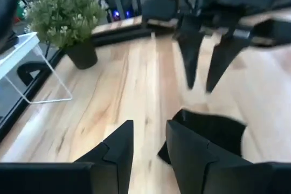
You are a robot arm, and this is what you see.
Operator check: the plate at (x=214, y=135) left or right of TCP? Right.
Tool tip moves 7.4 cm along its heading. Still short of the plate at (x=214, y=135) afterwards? Yes.
